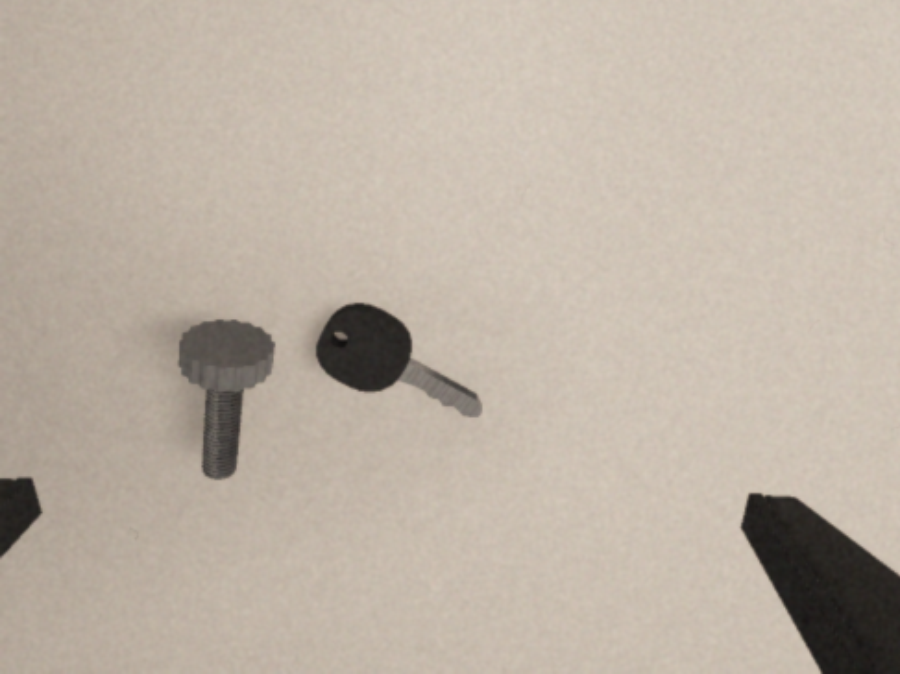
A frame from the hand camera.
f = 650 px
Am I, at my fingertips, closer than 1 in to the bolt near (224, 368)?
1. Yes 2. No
2
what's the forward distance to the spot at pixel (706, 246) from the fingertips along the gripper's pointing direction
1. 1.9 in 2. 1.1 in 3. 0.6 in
1
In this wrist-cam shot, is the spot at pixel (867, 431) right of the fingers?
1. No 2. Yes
2
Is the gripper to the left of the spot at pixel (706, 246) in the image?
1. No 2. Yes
2
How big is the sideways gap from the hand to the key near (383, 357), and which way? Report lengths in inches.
0.3 in left
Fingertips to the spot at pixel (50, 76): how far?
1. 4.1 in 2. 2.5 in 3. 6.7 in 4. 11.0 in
1
